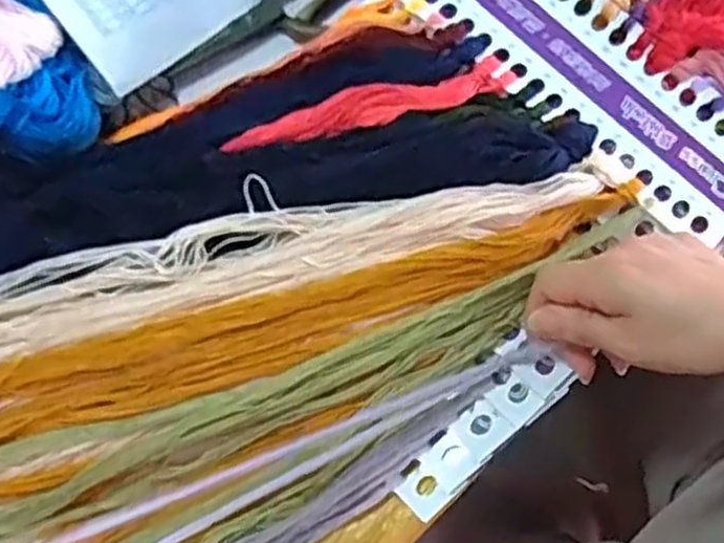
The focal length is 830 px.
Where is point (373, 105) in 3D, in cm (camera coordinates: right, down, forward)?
(1.1, -9.1, 47.5)

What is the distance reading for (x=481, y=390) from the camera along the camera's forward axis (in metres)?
0.445

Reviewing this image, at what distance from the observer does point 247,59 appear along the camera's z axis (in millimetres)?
587

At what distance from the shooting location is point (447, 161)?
448mm

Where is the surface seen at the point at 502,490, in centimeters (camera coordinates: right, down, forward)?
(13.4, 20.6, 75.9)

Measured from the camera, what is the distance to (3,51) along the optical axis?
0.532m

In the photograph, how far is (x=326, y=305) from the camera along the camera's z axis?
1.472 feet

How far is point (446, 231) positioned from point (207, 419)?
0.159 metres

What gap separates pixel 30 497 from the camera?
469 mm

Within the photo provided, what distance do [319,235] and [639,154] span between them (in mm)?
181

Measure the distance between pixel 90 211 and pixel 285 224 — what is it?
0.118 meters

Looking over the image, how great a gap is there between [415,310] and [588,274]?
0.314ft

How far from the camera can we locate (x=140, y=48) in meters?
0.572

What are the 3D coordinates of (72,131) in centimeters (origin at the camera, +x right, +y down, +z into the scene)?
(-16.6, -8.3, 56.5)

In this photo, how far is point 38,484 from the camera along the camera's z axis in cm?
46.9

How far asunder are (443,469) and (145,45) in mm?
328

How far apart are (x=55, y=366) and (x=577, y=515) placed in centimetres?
48.5

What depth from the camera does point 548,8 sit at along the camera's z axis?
48.1 cm
